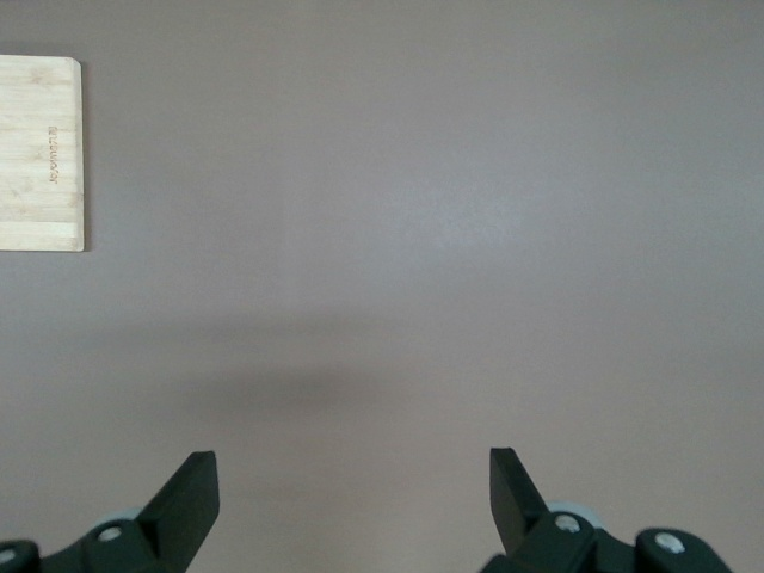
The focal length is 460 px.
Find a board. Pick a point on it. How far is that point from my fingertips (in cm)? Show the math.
Where the fingertips would meet: at (354, 456), depth ≈ 16.4 cm
Board: at (41, 88), depth ≈ 56.8 cm
Forward = object depth - fingertip depth = 56.8 - 16.4 = 40.4 cm
Right of the fingertips ≈ -41.6 cm
Down from the fingertips ≈ -30.7 cm
Straight-line distance = sqrt(forward^2 + right^2 + down^2) = sqrt(40.4^2 + (-41.6)^2 + (-30.7)^2) = 65.6 cm
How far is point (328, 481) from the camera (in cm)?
62.0
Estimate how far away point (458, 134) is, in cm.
59.4
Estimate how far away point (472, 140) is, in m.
0.59
